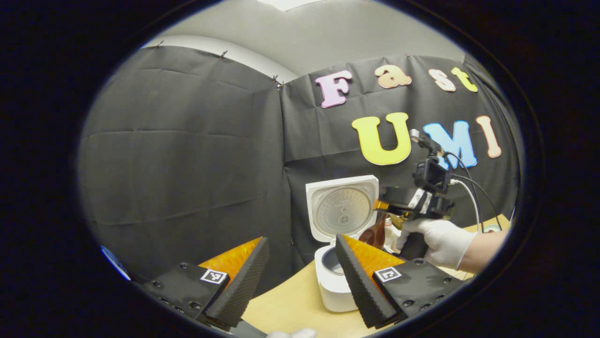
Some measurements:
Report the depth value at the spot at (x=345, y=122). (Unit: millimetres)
I'd say 921 mm.
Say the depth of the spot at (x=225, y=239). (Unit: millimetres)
Maybe 689 mm.
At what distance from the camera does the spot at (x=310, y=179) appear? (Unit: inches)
It's about 41.7 in away.
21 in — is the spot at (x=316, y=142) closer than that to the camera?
No
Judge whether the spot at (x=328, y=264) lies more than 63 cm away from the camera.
No
